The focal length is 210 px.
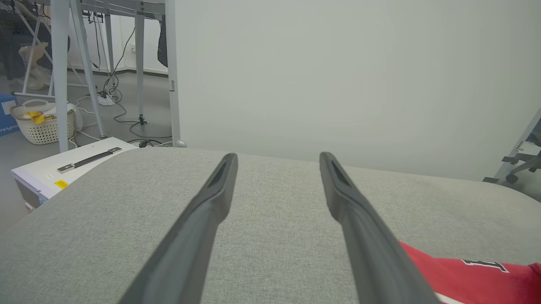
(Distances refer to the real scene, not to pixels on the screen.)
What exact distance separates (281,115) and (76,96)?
1755mm

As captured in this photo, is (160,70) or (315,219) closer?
(315,219)

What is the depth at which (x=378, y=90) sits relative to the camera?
0.581 meters

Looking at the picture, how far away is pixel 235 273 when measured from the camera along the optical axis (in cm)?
21.5

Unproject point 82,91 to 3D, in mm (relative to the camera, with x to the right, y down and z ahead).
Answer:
(-1523, -442, 1614)

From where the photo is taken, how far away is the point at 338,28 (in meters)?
0.525

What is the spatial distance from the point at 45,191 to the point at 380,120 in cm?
93.0

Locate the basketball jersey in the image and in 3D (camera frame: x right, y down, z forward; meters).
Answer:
(464, 270), at (0.247, 0.158, 0.245)

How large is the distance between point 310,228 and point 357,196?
0.224 meters

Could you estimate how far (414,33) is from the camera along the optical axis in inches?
20.30

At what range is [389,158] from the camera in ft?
2.183

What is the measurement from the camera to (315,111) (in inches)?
24.42

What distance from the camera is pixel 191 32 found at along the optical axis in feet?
1.821

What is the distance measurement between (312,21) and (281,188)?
0.439 metres

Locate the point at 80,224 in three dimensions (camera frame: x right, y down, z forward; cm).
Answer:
(-23.3, 9.7, 24.2)

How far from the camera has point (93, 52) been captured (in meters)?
1.837

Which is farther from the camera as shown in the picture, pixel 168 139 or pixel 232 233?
pixel 168 139

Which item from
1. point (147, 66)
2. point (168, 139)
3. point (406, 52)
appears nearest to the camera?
point (406, 52)
